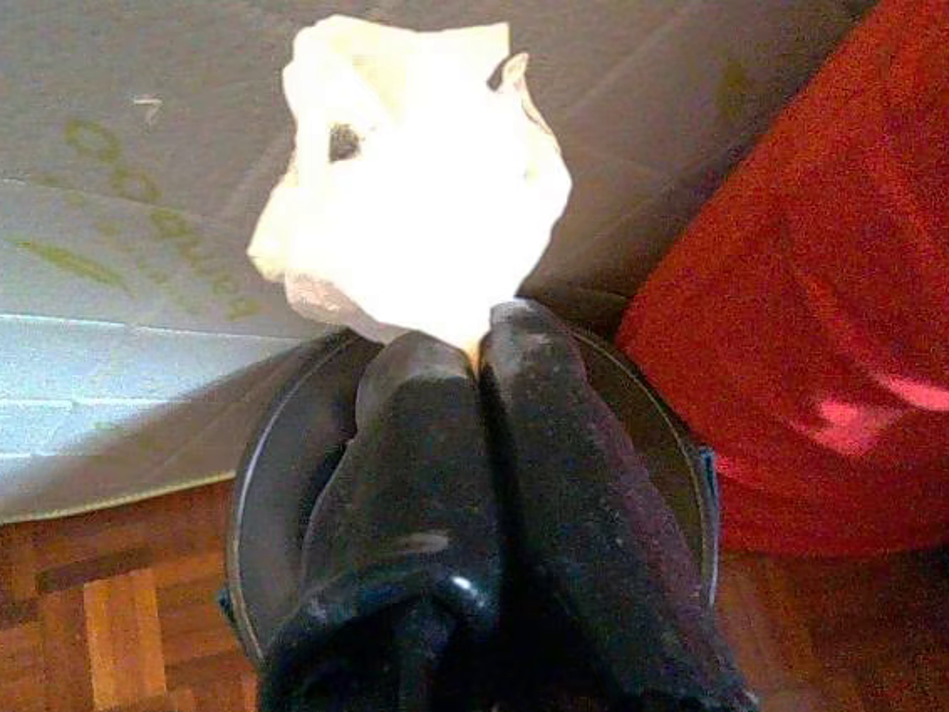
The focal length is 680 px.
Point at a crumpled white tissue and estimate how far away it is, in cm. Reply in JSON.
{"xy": [416, 205], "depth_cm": 9.3}
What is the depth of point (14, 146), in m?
0.224
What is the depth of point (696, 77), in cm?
28.0
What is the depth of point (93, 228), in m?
0.274
